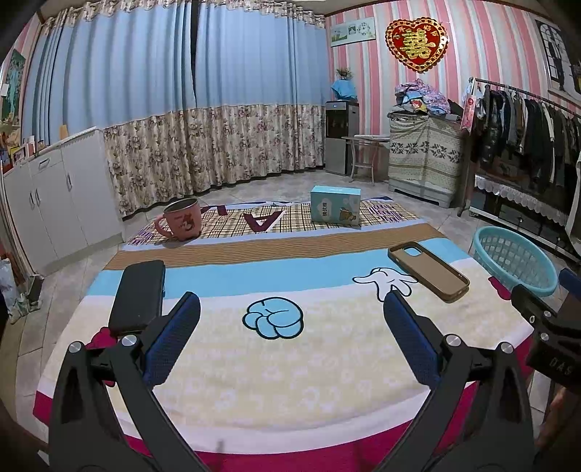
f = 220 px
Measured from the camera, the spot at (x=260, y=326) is 24 cm away.
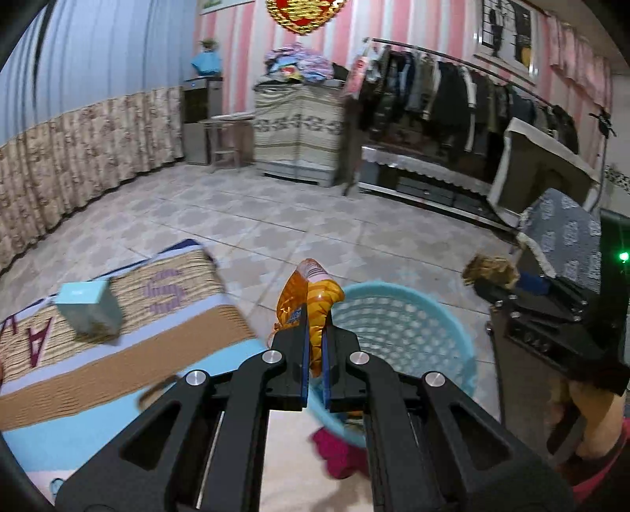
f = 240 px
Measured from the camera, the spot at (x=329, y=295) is 11 cm away.
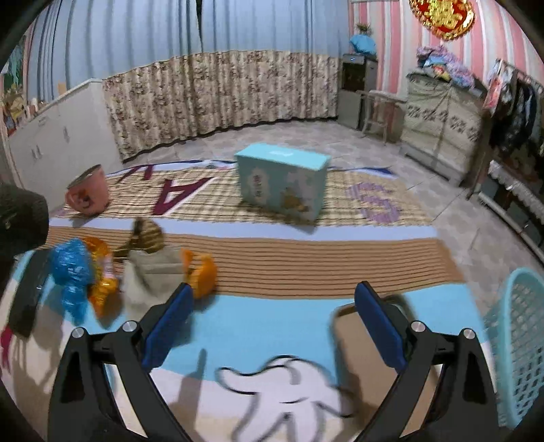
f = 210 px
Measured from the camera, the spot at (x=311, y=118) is 255 cm away.
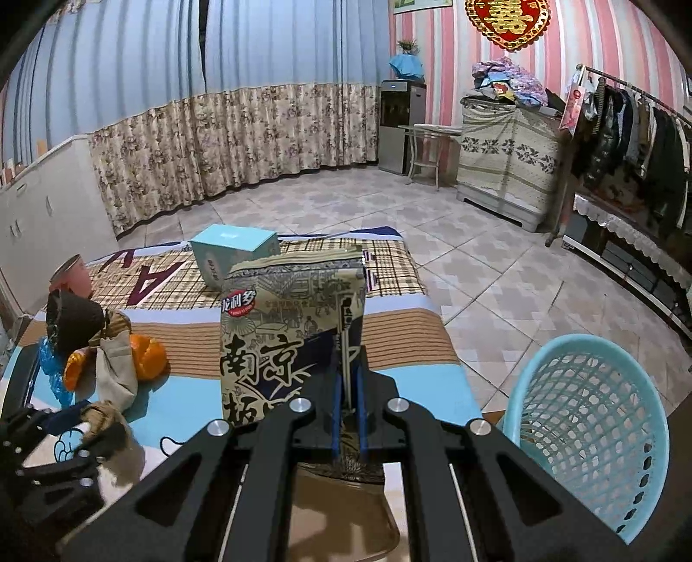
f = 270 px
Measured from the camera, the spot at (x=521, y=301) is 99 cm away.
